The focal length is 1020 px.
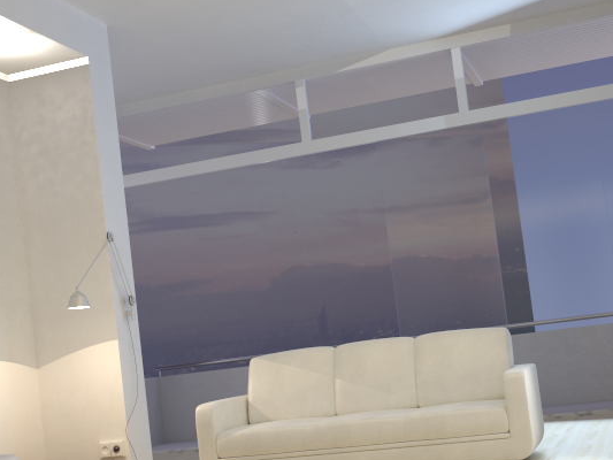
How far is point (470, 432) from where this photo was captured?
6077 mm

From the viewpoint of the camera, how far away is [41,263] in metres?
7.76

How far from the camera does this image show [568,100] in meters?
9.17

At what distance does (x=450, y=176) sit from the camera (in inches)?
373

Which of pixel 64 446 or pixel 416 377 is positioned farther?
pixel 64 446

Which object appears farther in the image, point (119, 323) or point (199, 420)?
point (119, 323)

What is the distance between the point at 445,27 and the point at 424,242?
1.95 m

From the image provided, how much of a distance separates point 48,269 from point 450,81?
16.4 feet

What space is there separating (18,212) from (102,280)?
0.88m

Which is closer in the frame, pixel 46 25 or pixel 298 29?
pixel 46 25

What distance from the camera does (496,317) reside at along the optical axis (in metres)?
9.23

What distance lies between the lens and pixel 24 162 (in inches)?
310

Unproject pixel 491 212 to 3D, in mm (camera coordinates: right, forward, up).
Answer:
(1690, 9324, 161)

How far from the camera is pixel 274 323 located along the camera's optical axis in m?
14.7

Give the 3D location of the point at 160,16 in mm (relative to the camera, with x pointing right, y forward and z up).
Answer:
(-1148, 8117, 1673)

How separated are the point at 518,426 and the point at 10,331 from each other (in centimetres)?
375

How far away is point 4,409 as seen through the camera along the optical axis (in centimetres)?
724

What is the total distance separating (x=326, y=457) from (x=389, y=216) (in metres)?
3.68

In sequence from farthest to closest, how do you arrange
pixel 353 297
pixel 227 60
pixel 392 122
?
pixel 392 122 → pixel 353 297 → pixel 227 60

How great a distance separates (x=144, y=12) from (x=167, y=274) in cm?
674

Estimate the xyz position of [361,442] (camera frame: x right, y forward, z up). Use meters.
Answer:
(0.34, 6.28, -1.32)

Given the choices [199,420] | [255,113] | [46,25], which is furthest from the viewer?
[255,113]

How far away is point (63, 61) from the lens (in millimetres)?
7826
